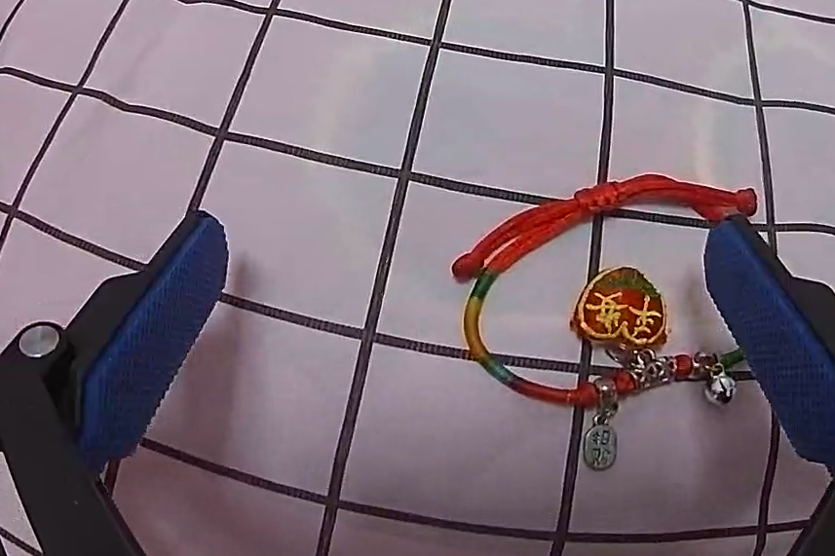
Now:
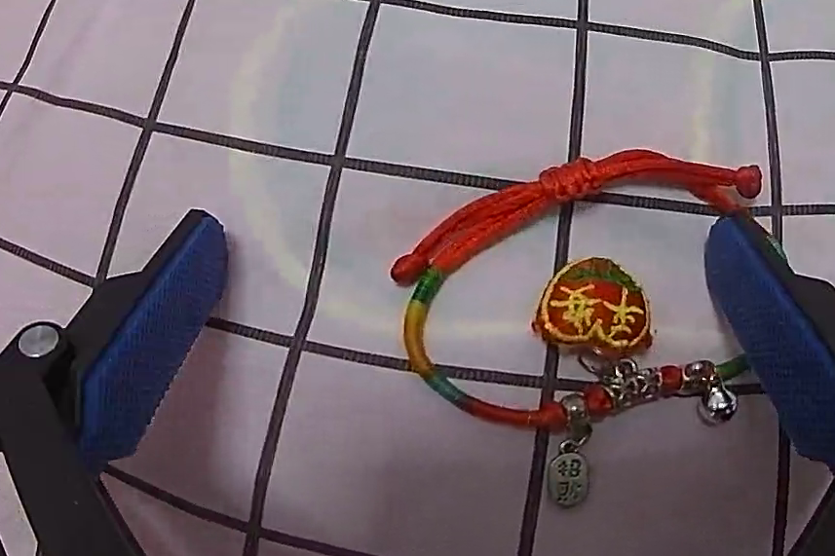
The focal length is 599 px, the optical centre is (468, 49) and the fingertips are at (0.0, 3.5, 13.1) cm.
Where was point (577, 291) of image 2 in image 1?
[608, 297]
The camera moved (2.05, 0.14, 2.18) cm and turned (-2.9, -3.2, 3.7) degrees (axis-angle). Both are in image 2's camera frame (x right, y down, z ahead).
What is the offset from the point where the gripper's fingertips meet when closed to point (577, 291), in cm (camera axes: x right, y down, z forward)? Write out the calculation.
Same point in image 1: (608, 297)
Lens distortion: too large to triangulate
Depth ≈ 9.4 cm
Right of the camera ≈ 1.8 cm
Down from the camera ≈ 4.1 cm
From the fingertips = (right, down, depth) - fingertips = (1.8, 4.1, 9.4) - (0.0, 3.5, 13.1) = (1.8, 0.6, -3.7) cm
Between the fingers? maybe
